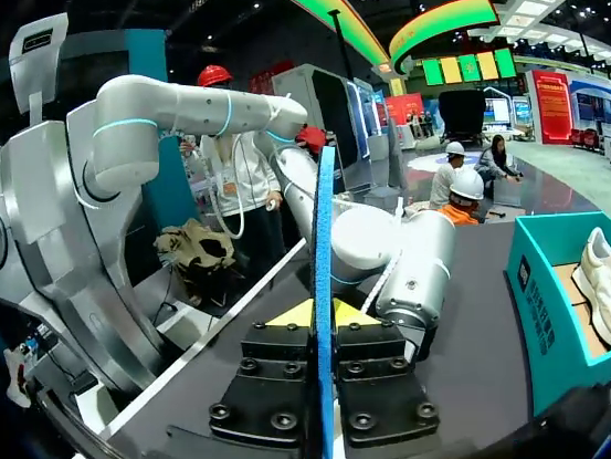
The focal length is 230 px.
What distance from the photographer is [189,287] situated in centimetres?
177.5

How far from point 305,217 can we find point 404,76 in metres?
8.11

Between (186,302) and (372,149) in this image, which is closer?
(186,302)

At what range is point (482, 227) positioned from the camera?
593 mm

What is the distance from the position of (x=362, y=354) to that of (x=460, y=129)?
6658 millimetres

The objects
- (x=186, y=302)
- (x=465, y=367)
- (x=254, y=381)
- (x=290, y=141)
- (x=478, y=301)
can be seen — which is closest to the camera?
(x=254, y=381)

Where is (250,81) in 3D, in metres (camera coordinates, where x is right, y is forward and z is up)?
(-1.814, 6.103, 4.557)

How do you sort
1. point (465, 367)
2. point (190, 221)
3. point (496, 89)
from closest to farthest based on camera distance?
point (465, 367), point (190, 221), point (496, 89)

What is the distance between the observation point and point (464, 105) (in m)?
4.26

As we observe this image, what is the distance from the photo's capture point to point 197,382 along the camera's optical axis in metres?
0.35

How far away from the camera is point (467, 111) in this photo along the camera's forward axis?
429.0 centimetres

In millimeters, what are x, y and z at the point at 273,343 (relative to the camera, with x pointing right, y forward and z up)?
(-13, 80, -43)

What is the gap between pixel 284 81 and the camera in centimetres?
465.6

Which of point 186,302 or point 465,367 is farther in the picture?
point 186,302

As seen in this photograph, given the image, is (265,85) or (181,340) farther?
(265,85)

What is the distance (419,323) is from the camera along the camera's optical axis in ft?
0.84

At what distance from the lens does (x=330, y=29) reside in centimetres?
527.1

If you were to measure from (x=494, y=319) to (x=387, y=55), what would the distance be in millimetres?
8618

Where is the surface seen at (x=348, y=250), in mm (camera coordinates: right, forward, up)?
(62, 336, -31)

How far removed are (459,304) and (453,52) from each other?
7.97 metres

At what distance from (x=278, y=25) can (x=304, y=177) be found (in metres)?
8.00

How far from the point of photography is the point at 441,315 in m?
0.37

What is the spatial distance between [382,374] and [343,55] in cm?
776.0
